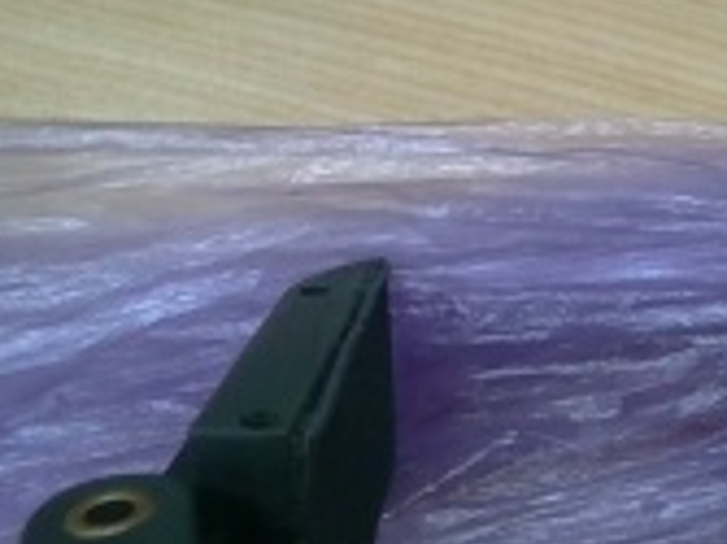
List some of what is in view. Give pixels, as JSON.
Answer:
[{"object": "gathered film", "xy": [620, 324]}]

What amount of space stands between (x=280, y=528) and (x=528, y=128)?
79mm

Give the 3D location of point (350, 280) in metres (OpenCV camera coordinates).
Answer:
(-0.001, 0.001, 0.097)

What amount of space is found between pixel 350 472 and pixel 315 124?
8.2cm

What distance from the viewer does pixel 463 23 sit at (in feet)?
0.53

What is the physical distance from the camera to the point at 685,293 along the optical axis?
10.0 cm

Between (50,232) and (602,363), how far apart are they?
0.07 meters

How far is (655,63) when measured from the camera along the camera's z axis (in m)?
0.15

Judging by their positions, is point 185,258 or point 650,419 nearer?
point 650,419

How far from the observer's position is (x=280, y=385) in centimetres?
7.7

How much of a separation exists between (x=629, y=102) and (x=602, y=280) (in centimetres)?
5.5

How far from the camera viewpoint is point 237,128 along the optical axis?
0.14m

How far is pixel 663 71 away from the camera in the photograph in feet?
0.49

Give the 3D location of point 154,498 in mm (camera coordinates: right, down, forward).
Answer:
(-14, 15, 68)

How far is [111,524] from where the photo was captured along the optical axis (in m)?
0.07

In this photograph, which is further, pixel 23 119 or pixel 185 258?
pixel 23 119

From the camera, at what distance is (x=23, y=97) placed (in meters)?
0.16

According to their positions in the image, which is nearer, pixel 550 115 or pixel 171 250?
pixel 171 250
